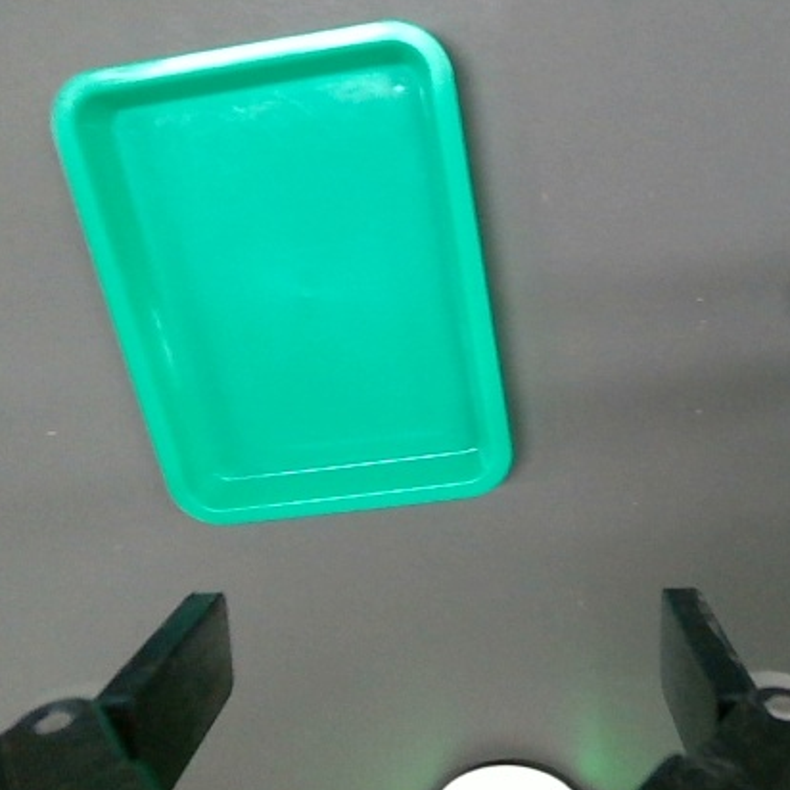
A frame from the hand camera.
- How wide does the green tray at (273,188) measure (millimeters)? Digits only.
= 262
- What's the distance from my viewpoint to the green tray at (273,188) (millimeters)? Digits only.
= 514
